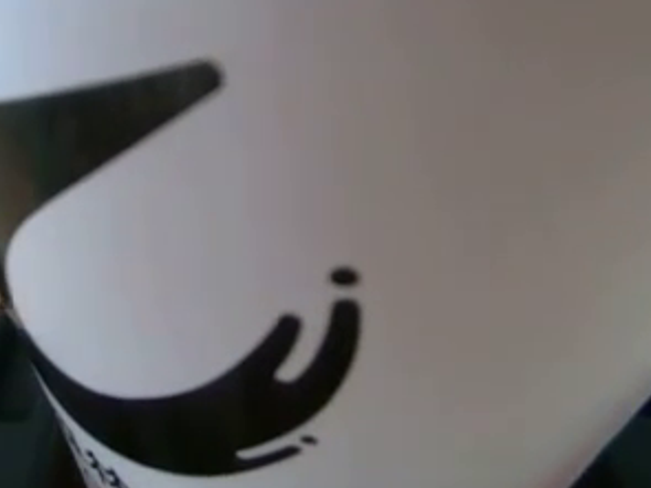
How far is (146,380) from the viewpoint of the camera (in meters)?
0.06

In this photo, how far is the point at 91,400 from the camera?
64 millimetres

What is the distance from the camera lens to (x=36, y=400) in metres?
0.08

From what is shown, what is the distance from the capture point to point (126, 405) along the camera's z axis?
0.205 feet

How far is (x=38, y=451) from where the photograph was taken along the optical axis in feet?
0.25

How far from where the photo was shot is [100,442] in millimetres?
68
